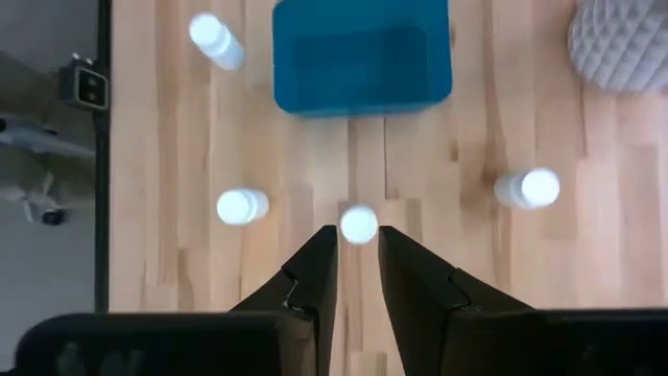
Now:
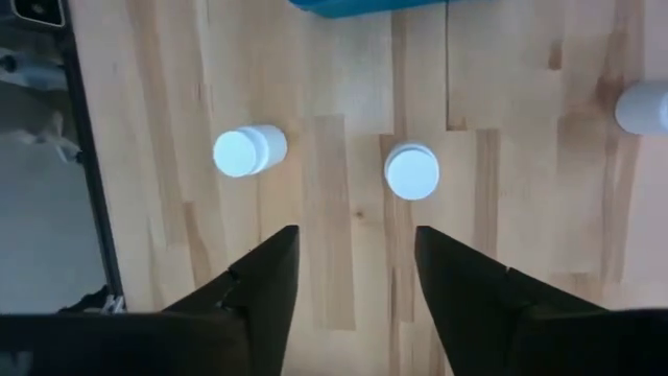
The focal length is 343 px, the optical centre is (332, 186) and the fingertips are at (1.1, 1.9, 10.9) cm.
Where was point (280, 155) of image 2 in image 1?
[263, 212]
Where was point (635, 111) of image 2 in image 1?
[506, 191]
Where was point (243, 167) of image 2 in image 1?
[238, 217]
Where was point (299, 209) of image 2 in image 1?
[274, 255]
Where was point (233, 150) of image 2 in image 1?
[233, 203]
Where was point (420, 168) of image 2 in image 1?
[367, 221]
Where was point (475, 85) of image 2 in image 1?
[404, 169]
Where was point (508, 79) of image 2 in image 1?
[425, 167]
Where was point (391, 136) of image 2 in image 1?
[346, 202]
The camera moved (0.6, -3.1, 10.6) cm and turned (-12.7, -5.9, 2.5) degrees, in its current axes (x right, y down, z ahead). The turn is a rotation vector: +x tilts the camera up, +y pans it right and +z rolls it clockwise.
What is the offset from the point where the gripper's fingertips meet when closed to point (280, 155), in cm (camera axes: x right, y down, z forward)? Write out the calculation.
In image 1: (263, 212)
Lens distortion: small
Without the rotation = (263, 212) rotated by (12.7, 5.9, -2.5) degrees = (298, 138)
Disparity in x = 298 − 280 = 18 px
Pixels from centre = 298 − 332 = -34 px
Depth = (focal length × move right − pixels from centre × move ahead) / disparity = (343 × 0.6 − (-34) × 10.6) / 18 = (205.8 − (-360.4)) / 18 = 566.2 / 18 = 31.5 cm
Right of the camera = (x − centre x) × depth / focal length = (280 − 332) × 31.5 / 343 = -4.8 cm
Down from the camera = (y − centre y) × depth / focal length = (155 − 186) × 31.5 / 343 = -2.8 cm
Offset = (right, down, depth) − fingertips = (-4.8, -2.8, 31.5) − (1.1, 1.9, 10.9) = (-5.9, -4.7, 20.6) cm
Between the fingers? no
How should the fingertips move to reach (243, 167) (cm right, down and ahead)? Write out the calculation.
In image 1: (238, 217)
Lens distortion: small
Without the rotation = (238, 217) rotated by (12.7, 5.9, -2.5) degrees = (275, 144)
Disparity in x = 275 − 243 = 32 px
Pixels from centre = 275 − 332 = -57 px
Depth = (focal length × move right − pixels from centre × move ahead) / disparity = (343 × 0.6 − (-57) × 10.6) / 32 = (205.8 − (-604.2)) / 32 = 810 / 32 = 25.3 cm
Right of the camera = (x − centre x) × depth / focal length = (243 − 332) × 25.3 / 343 = -6.6 cm
Down from the camera = (y − centre y) × depth / focal length = (167 − 186) × 25.3 / 343 = -1.4 cm
Offset = (right, down, depth) − fingertips = (-6.6, -1.4, 25.3) − (1.1, 1.9, 10.9) = (-7.7, -3.3, 14.4) cm
Between the fingers? no
